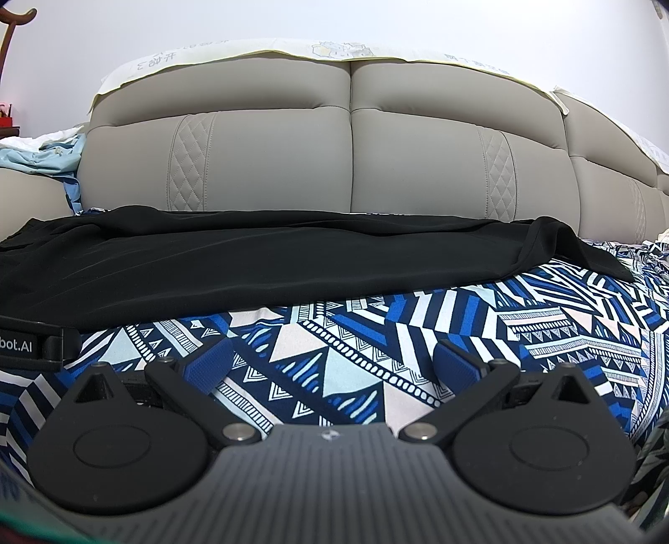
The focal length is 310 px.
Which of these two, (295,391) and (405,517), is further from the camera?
(295,391)

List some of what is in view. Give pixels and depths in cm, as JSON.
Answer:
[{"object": "patterned sheet", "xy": [460, 327], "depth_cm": 17.4}]

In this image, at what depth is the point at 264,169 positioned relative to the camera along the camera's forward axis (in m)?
0.549

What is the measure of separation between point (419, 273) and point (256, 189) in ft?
1.370

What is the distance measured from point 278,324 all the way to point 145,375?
0.320 ft

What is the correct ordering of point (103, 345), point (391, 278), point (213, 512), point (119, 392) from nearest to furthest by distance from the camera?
point (213, 512) → point (119, 392) → point (103, 345) → point (391, 278)

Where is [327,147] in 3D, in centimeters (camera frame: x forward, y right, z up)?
(57.2, -1.1, 23.7)

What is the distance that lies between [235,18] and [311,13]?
20.7cm

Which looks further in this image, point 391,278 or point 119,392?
point 391,278

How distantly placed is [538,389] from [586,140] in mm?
970

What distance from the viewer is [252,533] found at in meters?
0.032

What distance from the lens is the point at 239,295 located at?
7.20 inches

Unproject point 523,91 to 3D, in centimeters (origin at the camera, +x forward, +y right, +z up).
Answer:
(60.2, 49.6, 46.6)

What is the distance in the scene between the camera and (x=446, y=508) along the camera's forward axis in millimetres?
36

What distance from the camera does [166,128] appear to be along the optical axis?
1.752 feet

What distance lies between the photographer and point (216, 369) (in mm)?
115

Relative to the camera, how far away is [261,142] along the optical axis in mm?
549

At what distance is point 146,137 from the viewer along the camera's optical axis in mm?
529
